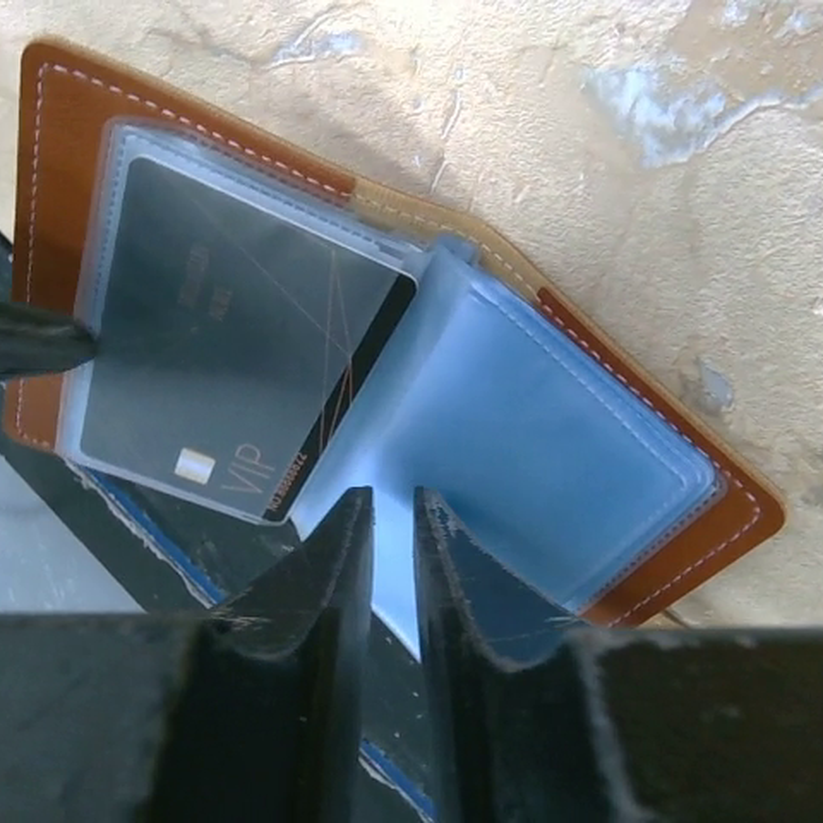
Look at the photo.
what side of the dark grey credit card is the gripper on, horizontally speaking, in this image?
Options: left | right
right
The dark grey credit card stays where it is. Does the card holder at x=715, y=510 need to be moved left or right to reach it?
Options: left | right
left
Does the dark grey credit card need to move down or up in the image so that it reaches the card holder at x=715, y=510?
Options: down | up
down
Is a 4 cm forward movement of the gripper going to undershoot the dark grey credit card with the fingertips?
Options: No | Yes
No
